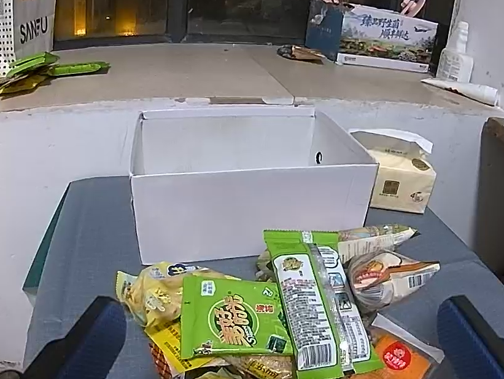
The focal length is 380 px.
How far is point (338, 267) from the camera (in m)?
0.347
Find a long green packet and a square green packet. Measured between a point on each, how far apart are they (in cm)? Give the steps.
Long green packet: at (323, 317), depth ≈ 30.1 cm
Square green packet: at (228, 317), depth ≈ 30.0 cm
Offset across the image ≈ 7.9 cm
Depth offset = 30.1 - 30.0 = 0.1 cm
Total distance = √(offset across the image² + depth offset²) = √(7.9² + 0.1²) = 7.9 cm
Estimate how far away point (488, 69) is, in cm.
81.7
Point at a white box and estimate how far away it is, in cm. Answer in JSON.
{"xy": [217, 175], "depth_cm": 38.5}
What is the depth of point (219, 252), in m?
0.437
